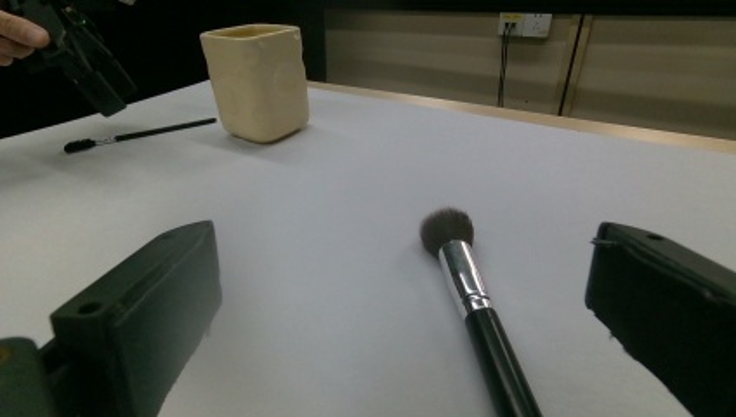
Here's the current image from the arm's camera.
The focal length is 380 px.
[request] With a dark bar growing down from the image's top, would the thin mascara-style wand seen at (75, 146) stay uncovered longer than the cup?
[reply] yes
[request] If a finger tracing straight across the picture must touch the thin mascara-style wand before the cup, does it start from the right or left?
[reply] left
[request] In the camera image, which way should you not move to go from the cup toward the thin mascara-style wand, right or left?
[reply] right
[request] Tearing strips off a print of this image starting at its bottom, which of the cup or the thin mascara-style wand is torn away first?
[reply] the thin mascara-style wand
